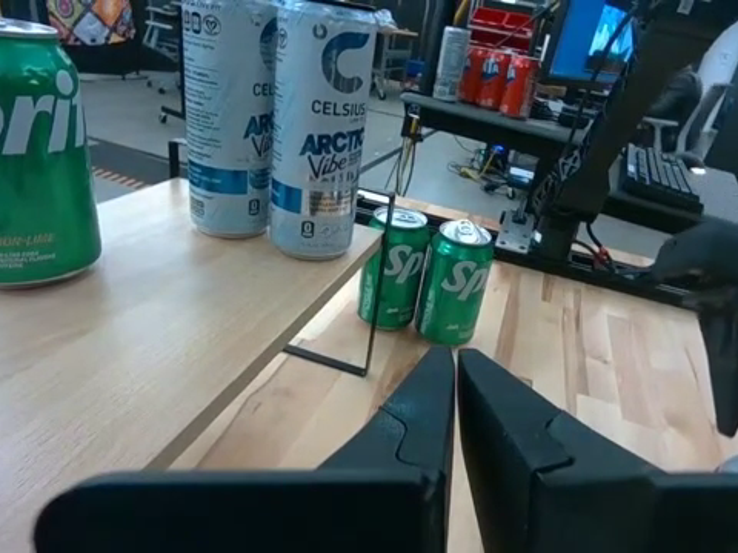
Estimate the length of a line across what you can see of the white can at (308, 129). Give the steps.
True span ≈ 5.3 cm
Edges: (274, 128), (363, 133)
Span in pixels = sqrt((363 - 274)^2 + (133 - 128)^2) = 89 px
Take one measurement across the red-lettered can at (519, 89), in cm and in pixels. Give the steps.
True span ≈ 11.8 cm
Edges: (513, 115), (527, 57)
Span in pixels = sqrt((527 - 513)^2 + (115 - 57)^2) = 60 px
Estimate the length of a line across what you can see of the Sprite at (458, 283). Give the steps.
True span ≈ 6.0 cm
Edges: (425, 276), (484, 289)
Span in pixels = sqrt((484 - 425)^2 + (289 - 276)^2) = 60 px
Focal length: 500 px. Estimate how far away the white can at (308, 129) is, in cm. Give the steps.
Distance = focal length * true span / span in pixels = 500 * 5.3 / 89 = 29.8 cm
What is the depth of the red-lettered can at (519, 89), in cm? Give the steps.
Distance = focal length * true span / span in pixels = 500 * 11.8 / 60 = 98.3 cm
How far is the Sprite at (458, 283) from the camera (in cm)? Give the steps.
Distance = focal length * true span / span in pixels = 500 * 6.0 / 60 = 50.0 cm
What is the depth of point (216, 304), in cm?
27.0
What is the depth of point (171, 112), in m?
4.130
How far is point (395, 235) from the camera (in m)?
0.484
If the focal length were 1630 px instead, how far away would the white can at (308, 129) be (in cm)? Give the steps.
Distance = focal length * true span / span in pixels = 1630 * 5.3 / 89 = 97.1 cm
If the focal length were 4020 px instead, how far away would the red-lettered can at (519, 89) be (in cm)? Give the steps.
Distance = focal length * true span / span in pixels = 4020 * 11.8 / 60 = 790.6 cm
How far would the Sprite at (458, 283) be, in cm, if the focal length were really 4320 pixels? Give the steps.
Distance = focal length * true span / span in pixels = 4320 * 6.0 / 60 = 432.0 cm
